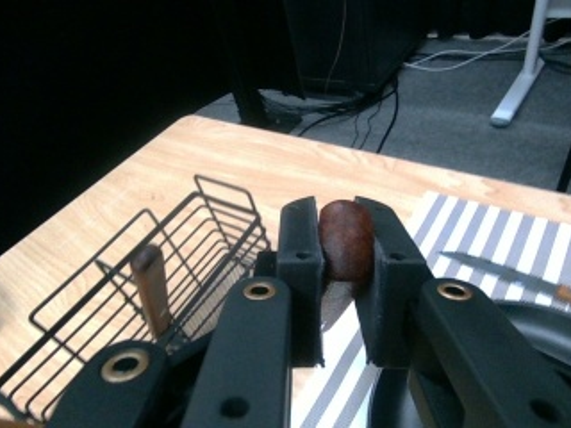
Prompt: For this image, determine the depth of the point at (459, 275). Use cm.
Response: Approx. 37.2 cm.

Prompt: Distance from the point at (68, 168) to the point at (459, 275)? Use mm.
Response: Approx. 1338 mm.

